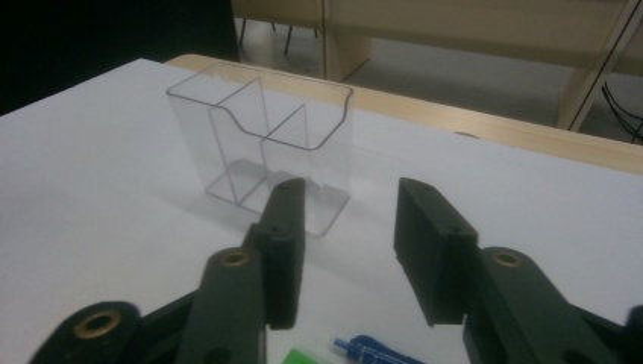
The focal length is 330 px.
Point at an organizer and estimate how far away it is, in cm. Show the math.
Location: (266, 120)
Endpoints: (182, 131), (349, 164)
Size in pixels = √((349 - 182)² + (164 - 131)²) = 170 px
Physical size ≈ 13.4 cm
Distance from the camera = focal length × physical size / size in pixels = 330 × 13.4 / 170 = 26.0 cm
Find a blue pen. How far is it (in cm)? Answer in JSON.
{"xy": [364, 349], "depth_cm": 18.8}
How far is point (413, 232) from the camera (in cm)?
8.9
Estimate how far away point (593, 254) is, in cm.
23.9
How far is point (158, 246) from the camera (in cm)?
26.1
